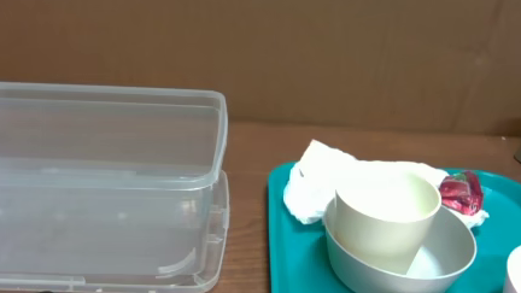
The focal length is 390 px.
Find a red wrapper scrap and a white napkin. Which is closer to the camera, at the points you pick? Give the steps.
Red wrapper scrap: pixel (460, 188), depth ≈ 40.3 cm
White napkin: pixel (326, 164), depth ≈ 44.9 cm
Compare the depths: 40.3 < 44.9
Closer: red wrapper scrap
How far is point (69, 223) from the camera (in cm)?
28.5
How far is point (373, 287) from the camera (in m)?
0.290
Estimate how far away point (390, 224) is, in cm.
26.3
